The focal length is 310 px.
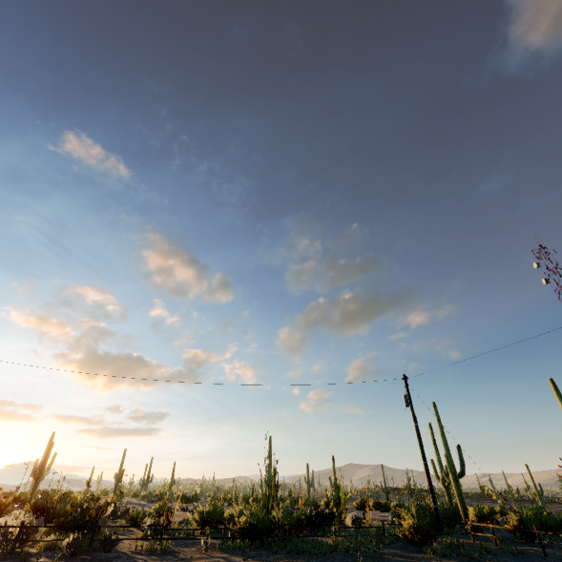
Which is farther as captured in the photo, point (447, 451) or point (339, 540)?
point (447, 451)

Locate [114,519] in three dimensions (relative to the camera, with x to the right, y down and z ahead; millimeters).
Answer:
(-13382, 19840, 24237)

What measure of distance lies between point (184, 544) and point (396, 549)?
10.0 m

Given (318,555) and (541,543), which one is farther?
(541,543)

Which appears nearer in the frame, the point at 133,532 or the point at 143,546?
the point at 143,546

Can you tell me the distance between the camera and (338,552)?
1272 centimetres

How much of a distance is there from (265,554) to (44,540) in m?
8.77

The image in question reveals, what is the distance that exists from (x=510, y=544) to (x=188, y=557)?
1701 centimetres

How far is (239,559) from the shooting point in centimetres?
1108

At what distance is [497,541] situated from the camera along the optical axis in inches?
629

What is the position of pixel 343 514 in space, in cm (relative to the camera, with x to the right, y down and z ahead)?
(539, 2063, 2554)

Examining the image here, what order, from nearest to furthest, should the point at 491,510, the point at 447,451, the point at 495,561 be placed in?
1. the point at 495,561
2. the point at 447,451
3. the point at 491,510

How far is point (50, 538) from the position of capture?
41.3 feet

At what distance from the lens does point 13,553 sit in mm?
11346

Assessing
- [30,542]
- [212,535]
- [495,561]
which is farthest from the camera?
[212,535]

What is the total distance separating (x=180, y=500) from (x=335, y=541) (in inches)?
2202

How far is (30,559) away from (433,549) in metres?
15.7

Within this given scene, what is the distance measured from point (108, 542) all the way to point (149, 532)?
610 cm

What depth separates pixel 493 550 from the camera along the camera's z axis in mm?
12713

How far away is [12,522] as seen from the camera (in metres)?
22.0

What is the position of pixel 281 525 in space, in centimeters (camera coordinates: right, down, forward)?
(6, 1195, 1420)

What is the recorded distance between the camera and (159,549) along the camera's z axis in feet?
40.5

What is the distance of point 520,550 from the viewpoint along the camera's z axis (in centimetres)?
1429
